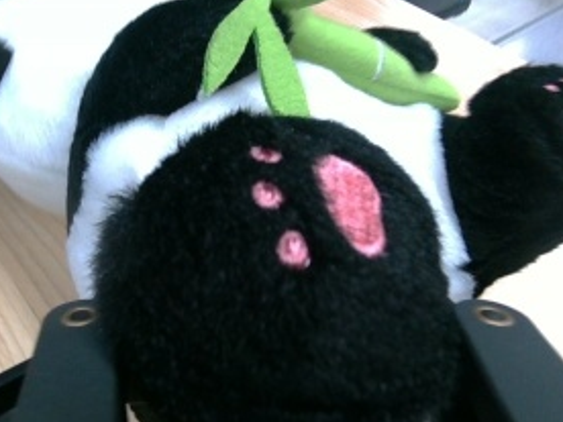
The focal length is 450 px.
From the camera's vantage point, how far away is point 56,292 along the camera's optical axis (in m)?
0.181

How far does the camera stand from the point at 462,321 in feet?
0.261

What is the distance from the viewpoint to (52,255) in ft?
0.629

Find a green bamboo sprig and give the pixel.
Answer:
[280, 43]

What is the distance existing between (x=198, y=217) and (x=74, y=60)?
0.106 m

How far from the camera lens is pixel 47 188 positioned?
151mm

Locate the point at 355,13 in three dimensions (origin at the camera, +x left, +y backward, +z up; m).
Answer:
(-0.063, -0.394, 0.170)

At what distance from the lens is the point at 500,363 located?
6.9cm

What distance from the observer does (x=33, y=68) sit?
5.37 inches

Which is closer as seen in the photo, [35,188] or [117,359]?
[117,359]

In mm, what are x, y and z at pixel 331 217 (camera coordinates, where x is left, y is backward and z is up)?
(-7, -63, -1)

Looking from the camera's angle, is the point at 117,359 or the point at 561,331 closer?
the point at 117,359

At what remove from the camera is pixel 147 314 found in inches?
2.40

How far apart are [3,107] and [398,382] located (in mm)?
144

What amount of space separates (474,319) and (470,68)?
1.066 feet

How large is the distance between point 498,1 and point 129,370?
2.488m

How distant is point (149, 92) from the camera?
4.41 inches

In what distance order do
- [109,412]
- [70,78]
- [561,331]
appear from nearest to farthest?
1. [109,412]
2. [70,78]
3. [561,331]
